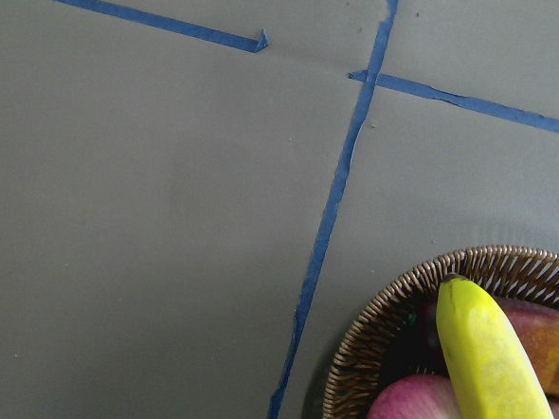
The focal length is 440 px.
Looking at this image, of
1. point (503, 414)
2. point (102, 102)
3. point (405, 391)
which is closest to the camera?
point (503, 414)

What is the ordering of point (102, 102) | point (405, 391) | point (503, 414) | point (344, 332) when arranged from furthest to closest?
point (102, 102) → point (344, 332) → point (405, 391) → point (503, 414)

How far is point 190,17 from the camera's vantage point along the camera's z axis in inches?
13.98

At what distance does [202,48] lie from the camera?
35.3 cm

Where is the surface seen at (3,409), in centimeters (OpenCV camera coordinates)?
(-21.8, 15.8, 34.1)

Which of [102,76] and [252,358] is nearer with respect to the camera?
[252,358]

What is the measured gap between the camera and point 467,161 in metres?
0.34

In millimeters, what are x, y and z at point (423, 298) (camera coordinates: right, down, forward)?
(95, 59, 291)

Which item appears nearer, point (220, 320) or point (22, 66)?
point (220, 320)

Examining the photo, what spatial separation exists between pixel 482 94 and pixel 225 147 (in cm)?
20.3

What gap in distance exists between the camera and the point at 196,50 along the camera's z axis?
353 millimetres

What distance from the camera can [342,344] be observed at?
288 millimetres

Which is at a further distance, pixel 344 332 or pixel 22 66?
pixel 22 66

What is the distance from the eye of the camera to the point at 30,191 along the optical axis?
35.2 cm

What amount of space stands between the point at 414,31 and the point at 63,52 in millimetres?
282

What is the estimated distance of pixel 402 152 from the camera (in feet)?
1.11

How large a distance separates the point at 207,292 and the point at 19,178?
0.589 feet

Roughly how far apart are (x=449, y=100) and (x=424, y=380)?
0.21m

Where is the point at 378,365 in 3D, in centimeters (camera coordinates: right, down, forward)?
(7.0, 11.0, 31.0)

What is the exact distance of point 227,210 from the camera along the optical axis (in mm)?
343

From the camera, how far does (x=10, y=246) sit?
350 millimetres

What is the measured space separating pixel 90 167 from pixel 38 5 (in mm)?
144

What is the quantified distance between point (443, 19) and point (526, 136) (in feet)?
0.36
